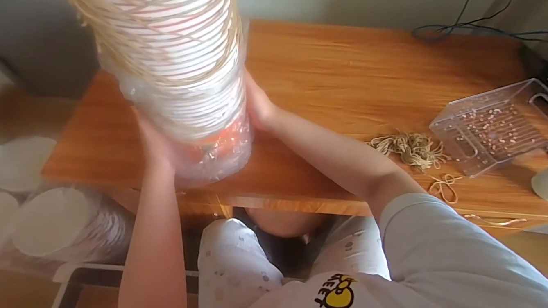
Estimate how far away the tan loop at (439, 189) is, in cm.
53.9
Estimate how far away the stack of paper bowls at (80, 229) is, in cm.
70.7
